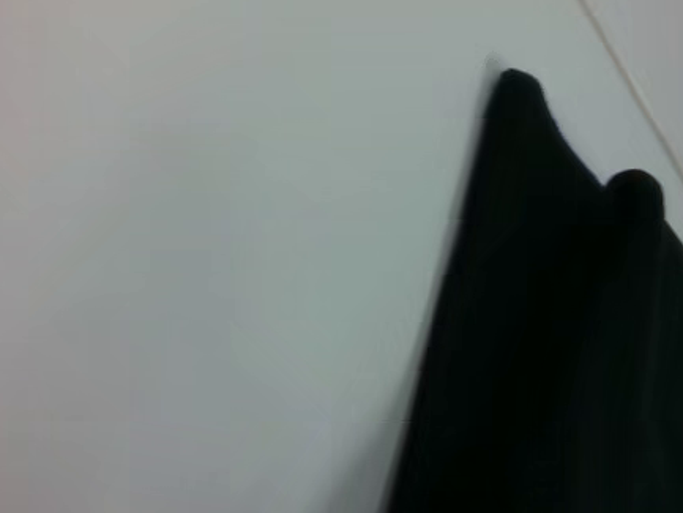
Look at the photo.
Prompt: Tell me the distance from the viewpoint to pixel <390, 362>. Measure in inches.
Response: 8.6 in

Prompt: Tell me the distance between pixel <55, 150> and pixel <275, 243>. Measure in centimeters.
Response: 5.2 cm

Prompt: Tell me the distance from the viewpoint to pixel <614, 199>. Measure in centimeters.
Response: 28.3 cm

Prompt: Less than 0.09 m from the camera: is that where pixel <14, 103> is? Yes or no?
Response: no

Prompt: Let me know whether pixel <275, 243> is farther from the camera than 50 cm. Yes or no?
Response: no

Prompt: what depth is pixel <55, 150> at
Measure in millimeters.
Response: 161 mm

